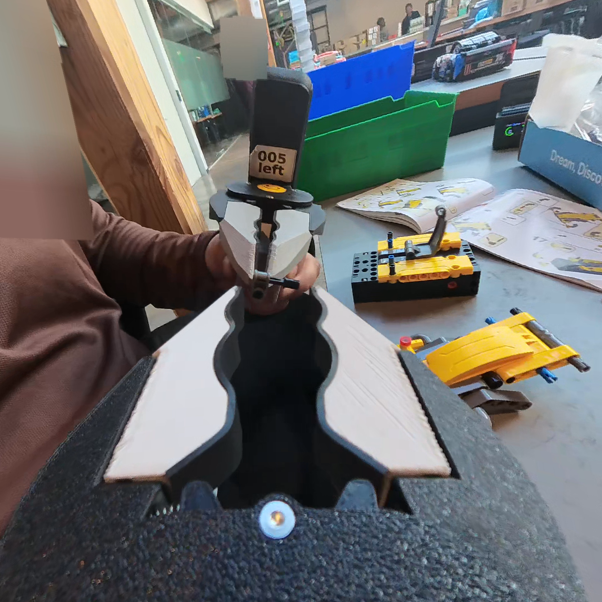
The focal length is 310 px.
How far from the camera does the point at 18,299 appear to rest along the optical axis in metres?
0.222

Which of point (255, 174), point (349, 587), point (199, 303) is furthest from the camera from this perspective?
point (199, 303)

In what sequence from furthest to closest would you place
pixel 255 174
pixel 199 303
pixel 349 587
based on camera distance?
pixel 199 303 > pixel 255 174 > pixel 349 587

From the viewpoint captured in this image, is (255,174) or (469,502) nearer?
(469,502)

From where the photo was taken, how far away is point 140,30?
4.056 m

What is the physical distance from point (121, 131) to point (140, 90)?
119mm

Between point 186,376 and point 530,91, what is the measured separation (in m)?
0.713

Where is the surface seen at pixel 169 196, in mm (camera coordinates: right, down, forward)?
(-356, -274, 823)

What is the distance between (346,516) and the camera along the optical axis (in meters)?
0.051

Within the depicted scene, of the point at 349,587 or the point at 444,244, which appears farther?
the point at 444,244

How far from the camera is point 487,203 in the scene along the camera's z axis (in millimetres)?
394

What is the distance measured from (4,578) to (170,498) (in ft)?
0.085

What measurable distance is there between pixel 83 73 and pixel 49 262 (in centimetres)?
66.9

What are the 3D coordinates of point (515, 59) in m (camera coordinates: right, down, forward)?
(0.561, -0.635, 0.917)

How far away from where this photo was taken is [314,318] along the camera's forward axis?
0.423 feet

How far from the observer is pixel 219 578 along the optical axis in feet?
0.136

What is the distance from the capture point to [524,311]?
25.6cm

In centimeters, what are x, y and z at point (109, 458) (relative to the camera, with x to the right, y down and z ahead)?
(-4.1, 3.3, 6.0)

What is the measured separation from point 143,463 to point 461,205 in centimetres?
44.1

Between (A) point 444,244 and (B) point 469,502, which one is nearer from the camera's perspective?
(B) point 469,502

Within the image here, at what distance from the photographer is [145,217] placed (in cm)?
84.4

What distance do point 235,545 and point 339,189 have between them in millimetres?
573

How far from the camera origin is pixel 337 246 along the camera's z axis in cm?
41.2
